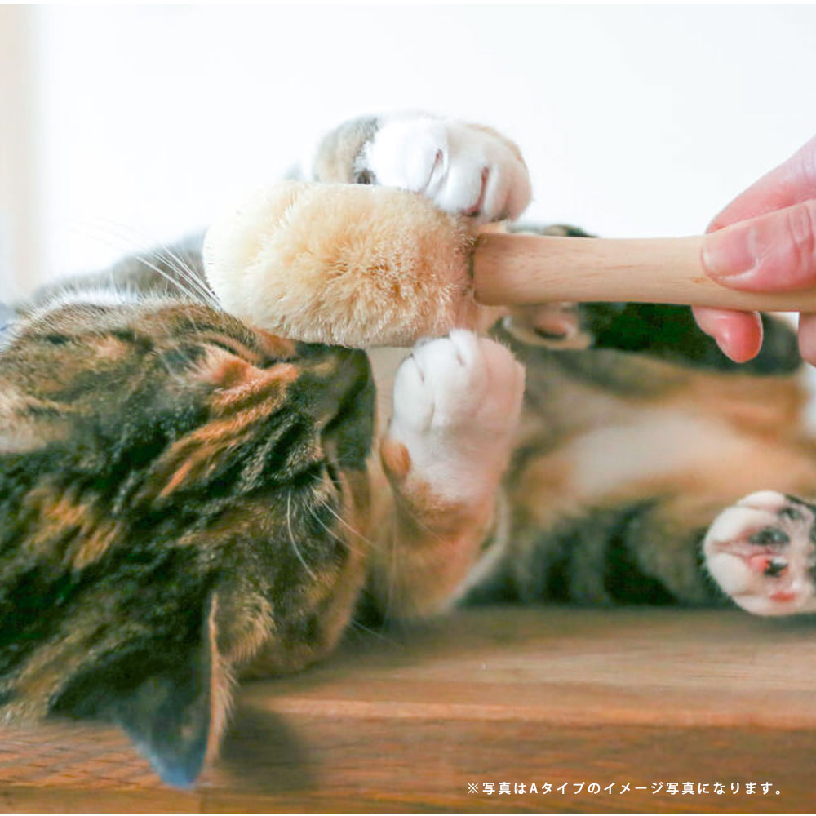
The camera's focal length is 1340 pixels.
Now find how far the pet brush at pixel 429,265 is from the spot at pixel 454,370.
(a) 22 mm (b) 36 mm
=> (b) 36 mm
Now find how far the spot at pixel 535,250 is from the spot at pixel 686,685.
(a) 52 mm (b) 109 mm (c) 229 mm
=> (b) 109 mm
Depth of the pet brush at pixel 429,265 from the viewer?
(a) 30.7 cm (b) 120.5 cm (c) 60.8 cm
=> (a) 30.7 cm
